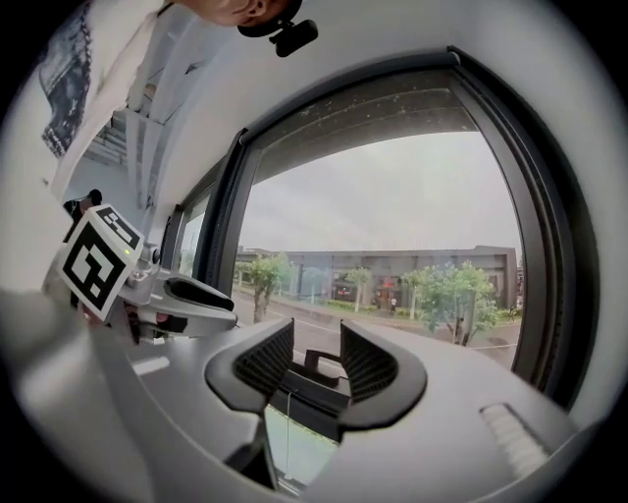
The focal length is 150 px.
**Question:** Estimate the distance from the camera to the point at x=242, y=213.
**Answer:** Approx. 20.1 inches.

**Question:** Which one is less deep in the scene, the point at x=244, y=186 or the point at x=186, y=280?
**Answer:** The point at x=186, y=280.

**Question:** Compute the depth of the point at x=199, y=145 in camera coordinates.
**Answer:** Approx. 24.4 inches.

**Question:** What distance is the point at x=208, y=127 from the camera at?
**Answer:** Approx. 20.1 inches.

